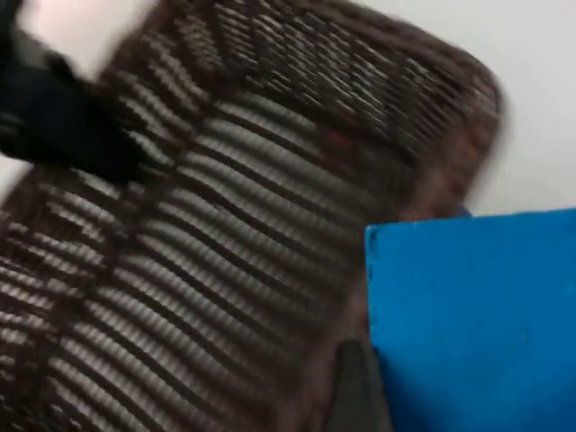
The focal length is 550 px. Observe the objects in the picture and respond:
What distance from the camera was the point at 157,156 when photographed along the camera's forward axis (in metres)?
0.45

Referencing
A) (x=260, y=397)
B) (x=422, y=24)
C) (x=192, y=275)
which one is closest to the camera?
(x=260, y=397)

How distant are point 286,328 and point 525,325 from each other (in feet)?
0.93

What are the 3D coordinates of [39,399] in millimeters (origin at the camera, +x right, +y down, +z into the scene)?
(-180, 122, 402)

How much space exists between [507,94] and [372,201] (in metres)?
0.15

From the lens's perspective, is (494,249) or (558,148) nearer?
(494,249)

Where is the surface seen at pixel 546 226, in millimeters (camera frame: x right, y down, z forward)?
(53, -1, 114)

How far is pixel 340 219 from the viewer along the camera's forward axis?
40.6cm

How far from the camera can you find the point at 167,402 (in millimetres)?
383

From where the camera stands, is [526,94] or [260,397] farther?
[526,94]

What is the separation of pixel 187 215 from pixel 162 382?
0.421 feet

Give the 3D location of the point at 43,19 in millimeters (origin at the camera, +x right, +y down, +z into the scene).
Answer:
(-252, -220, 573)

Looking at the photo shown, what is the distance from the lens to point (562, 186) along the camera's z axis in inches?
15.98

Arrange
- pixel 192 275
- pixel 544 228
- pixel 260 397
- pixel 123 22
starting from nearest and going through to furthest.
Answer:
pixel 544 228 → pixel 260 397 → pixel 192 275 → pixel 123 22

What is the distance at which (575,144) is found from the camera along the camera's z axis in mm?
416

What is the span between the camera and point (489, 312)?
0.12m

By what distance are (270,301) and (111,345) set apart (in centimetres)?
12.3

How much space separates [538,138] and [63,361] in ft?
1.30

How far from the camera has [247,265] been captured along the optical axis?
0.41 meters

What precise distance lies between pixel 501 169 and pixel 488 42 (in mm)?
118

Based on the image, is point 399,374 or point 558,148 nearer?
point 399,374

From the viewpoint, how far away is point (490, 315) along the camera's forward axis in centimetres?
11.5

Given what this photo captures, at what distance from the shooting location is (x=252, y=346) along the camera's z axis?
0.39 meters
